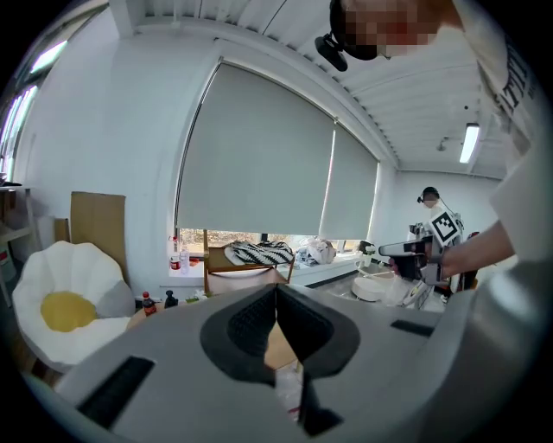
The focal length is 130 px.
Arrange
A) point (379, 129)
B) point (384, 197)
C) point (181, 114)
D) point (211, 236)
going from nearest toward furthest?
point (181, 114)
point (211, 236)
point (379, 129)
point (384, 197)

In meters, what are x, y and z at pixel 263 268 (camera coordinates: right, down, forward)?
(-0.119, 0.482, 1.243)

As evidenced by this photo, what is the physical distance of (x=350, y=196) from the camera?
2053mm

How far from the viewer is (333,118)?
1582mm

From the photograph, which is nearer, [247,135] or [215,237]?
[247,135]

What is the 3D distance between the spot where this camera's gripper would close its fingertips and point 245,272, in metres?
1.134

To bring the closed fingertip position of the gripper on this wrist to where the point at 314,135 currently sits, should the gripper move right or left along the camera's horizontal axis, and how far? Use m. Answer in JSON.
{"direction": "right", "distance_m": 0.500}

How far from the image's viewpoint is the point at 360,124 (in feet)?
5.392

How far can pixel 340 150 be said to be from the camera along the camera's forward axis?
1764mm

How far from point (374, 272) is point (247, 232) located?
170.6 centimetres

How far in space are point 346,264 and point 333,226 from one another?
0.744m

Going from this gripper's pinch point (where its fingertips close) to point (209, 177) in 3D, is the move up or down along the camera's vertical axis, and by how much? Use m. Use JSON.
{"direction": "up", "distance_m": 0.432}

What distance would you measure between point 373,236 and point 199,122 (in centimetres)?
364.6

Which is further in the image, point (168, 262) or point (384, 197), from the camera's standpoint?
point (384, 197)

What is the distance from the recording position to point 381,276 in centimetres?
133.5

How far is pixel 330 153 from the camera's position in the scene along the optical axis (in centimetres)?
166.7

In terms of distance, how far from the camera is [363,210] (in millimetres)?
2357

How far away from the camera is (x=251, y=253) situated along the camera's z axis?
0.857 metres

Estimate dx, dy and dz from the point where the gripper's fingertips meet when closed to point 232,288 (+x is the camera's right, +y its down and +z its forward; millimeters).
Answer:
(-320, 444, 747)

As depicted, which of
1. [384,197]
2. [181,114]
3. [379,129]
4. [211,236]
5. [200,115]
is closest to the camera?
[181,114]

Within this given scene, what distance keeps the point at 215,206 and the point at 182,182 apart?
0.362m

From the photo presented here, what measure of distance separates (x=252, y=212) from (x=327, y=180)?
1165 millimetres

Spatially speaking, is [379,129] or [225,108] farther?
[379,129]

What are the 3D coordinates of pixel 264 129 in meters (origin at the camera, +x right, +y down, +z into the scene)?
(-0.106, -0.948, 1.197)

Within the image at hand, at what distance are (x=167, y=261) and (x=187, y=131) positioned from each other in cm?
107.5

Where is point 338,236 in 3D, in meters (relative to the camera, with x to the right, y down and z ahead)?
(1.067, 0.279, 2.064)

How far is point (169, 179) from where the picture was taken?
0.761 meters
